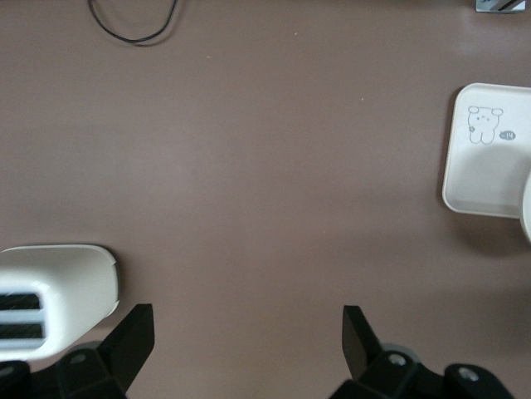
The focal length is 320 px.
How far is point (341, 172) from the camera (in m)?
0.569
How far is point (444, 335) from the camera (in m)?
0.590
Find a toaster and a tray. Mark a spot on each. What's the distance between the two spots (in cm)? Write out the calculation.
Toaster: pixel (55, 286), depth ≈ 43.2 cm
Tray: pixel (486, 166), depth ≈ 56.3 cm
Difference across the image ≈ 69.8 cm
Depth difference = 56.3 − 43.2 = 13.1 cm
Distance = √(difference across the image² + depth difference²) = √(69.8² + 13.1²) = 71.0 cm
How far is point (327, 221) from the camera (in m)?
0.576
